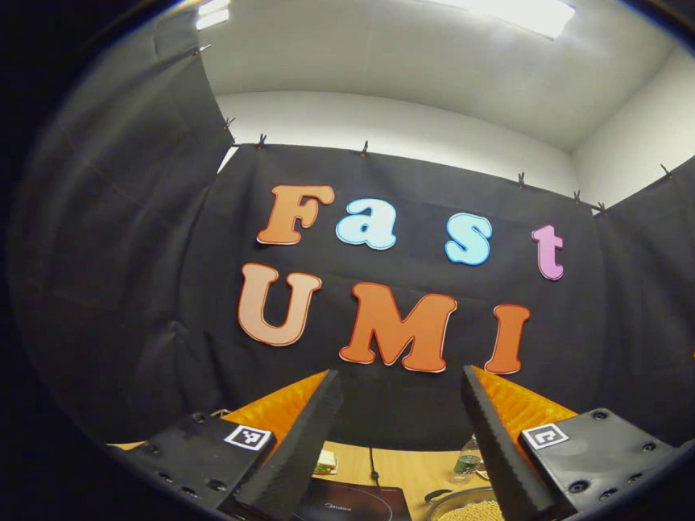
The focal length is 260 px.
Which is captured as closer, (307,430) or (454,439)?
(307,430)

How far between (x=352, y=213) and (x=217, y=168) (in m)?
0.895

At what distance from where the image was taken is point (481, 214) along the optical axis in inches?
38.24

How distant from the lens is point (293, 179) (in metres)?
1.198

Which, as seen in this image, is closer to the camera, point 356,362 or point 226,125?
point 356,362

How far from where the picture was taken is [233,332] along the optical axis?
0.955 metres

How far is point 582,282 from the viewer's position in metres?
0.757

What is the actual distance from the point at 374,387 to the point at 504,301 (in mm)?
586

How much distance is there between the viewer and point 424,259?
914 mm

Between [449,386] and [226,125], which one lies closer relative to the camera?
[449,386]

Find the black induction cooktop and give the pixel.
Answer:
(357, 514)

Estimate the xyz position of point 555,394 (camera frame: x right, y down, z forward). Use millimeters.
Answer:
(770, 620, 615)

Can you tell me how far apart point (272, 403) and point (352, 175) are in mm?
1183

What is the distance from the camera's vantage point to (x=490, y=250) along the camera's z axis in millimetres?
889

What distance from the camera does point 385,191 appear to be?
3.566 feet

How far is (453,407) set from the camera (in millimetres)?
679

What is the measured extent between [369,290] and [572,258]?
0.930 meters

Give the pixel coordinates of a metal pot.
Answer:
(472, 518)

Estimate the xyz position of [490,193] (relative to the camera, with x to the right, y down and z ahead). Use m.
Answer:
(0.658, -0.359, 1.017)
